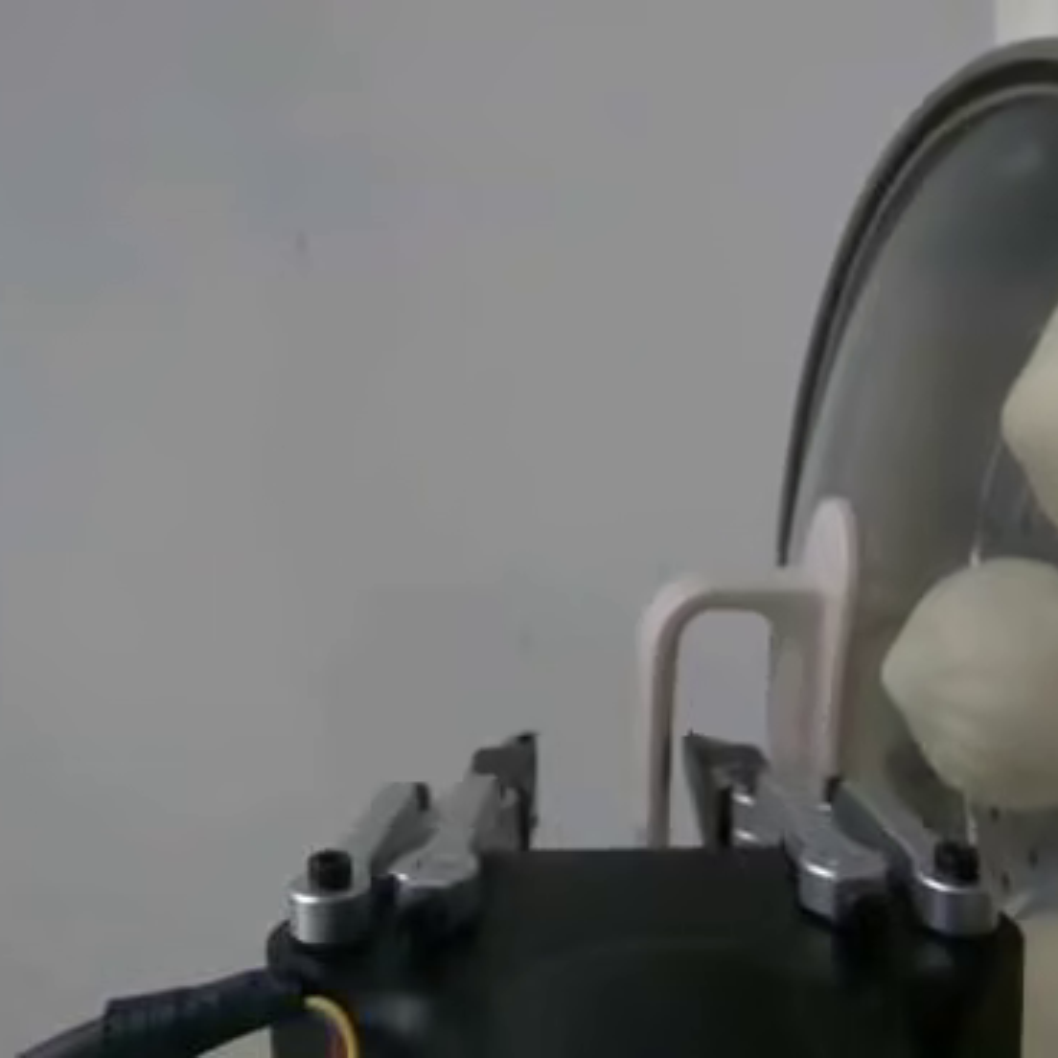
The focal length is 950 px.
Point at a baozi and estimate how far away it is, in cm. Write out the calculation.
Location: (993, 677)
Endpoints: (993, 562), (993, 803)
Apparent span = 803 - 562 = 241 px
True span ≈ 7.1 cm
Depth = focal length * true span / apparent span = 950 * 7.1 / 241 = 28.0 cm
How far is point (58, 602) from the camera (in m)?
0.574
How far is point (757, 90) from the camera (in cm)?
52.9
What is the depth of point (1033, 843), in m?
0.299
